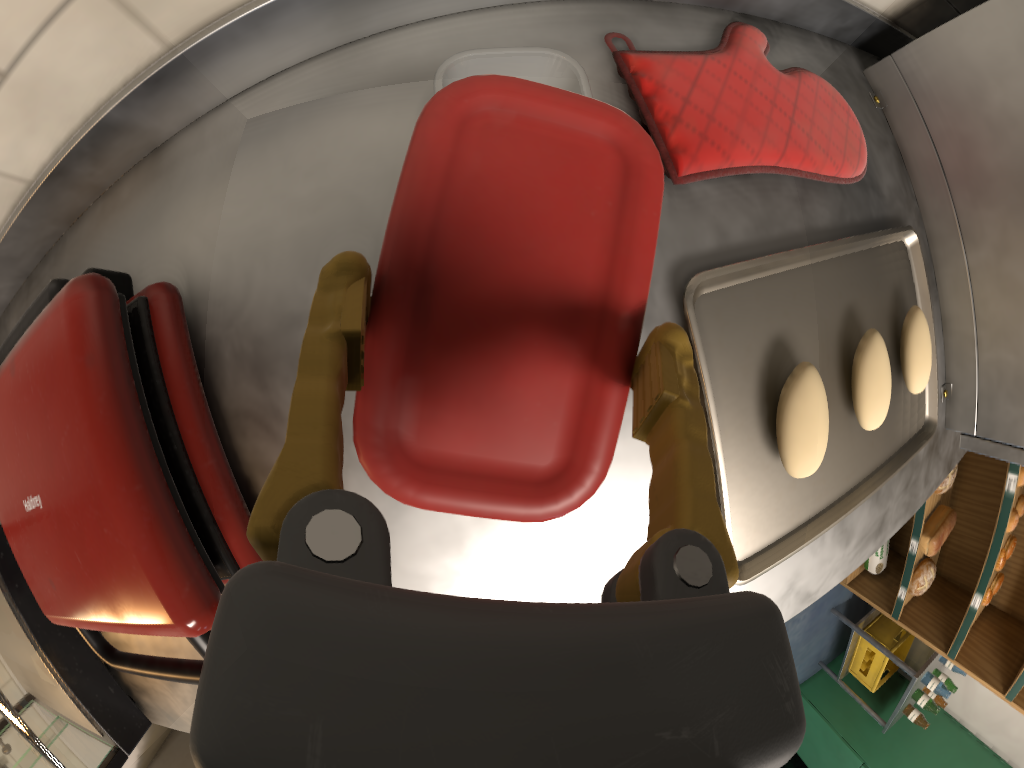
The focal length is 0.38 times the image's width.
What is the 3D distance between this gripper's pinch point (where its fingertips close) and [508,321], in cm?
0.2

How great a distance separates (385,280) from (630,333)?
0.088 m

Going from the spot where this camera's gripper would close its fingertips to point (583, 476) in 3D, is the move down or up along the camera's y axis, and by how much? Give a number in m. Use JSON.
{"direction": "down", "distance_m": 0.058}

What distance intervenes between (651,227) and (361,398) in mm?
122

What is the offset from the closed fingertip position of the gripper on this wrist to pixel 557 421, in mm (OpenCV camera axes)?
(17, 37, 8)

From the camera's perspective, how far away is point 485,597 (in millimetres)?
270

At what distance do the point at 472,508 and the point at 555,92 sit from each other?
161 mm

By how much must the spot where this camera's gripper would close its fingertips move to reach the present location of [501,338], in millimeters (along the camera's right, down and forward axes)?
(-4, 7, 1)

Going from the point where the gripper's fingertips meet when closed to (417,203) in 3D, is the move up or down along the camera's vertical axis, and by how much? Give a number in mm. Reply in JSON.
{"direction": "up", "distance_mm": 38}

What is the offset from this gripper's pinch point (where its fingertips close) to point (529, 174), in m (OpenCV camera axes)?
(0.006, -0.053, -0.006)

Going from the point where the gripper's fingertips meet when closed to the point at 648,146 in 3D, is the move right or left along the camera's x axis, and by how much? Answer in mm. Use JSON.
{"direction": "right", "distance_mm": 54}

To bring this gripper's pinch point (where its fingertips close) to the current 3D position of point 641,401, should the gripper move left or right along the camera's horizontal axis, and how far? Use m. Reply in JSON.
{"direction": "right", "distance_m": 0.042}

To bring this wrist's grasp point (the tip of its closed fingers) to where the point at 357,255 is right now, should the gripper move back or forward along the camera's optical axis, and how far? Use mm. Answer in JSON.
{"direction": "back", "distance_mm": 24}

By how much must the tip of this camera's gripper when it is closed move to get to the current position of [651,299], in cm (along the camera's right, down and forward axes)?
(9.7, -3.6, 12.3)

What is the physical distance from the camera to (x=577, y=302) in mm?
137

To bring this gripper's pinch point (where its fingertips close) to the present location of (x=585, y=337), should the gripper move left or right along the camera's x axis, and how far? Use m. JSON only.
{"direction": "right", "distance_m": 0.027}

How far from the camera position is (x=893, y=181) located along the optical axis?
26.8cm

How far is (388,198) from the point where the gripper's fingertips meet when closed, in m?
0.165

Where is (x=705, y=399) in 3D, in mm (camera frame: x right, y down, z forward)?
(136, 11, 252)

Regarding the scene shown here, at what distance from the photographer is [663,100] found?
215 mm
